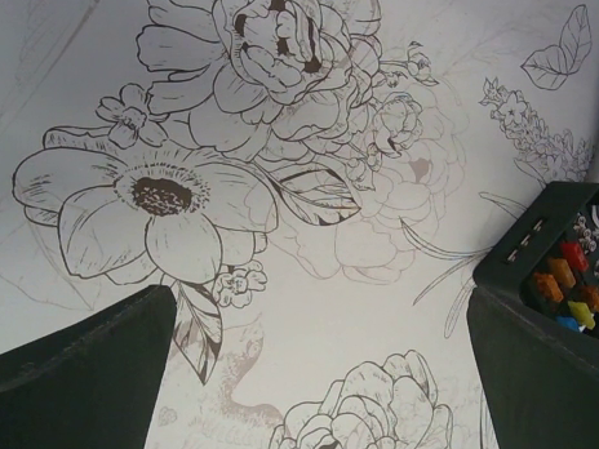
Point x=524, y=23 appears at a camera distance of 10.9 inches.
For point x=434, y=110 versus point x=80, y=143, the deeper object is point x=434, y=110.
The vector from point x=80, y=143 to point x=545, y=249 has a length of 9.0 inches.
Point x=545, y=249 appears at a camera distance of 10.3 inches.
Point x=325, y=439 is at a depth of 10.0 inches.
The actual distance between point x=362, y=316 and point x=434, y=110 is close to 4.4 inches.
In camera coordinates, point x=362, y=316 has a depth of 10.0 inches.
